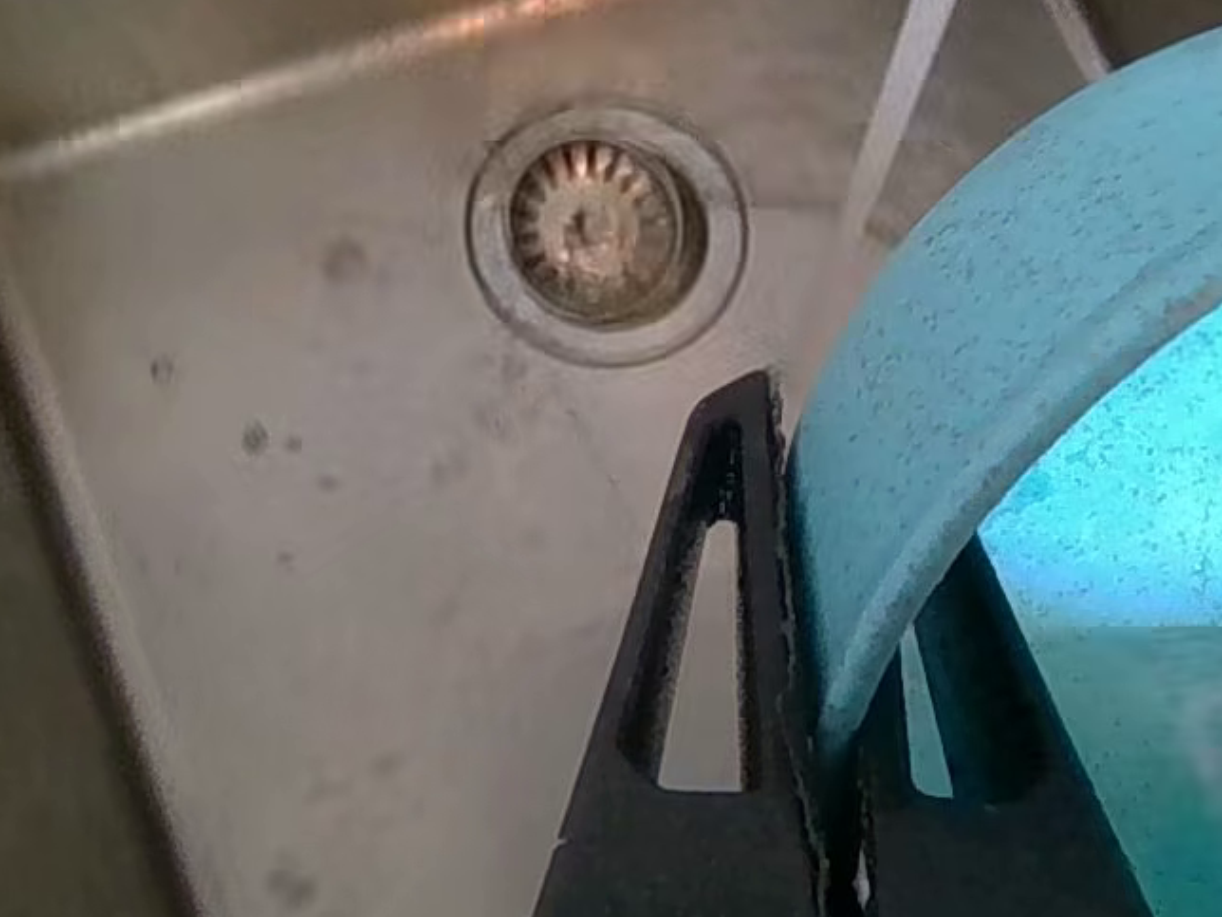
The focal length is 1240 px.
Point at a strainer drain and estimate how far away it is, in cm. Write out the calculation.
Pixel: (602, 190)
Endpoints: (469, 235), (742, 235)
Apparent size = 742 − 469 = 273 px
Physical size ≈ 11.5 cm
Depth = focal length × physical size ÷ apparent size = 1240 × 11.5 ÷ 273 = 52.2 cm
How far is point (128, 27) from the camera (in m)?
0.459
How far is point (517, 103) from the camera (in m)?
0.526
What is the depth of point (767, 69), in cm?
53.9
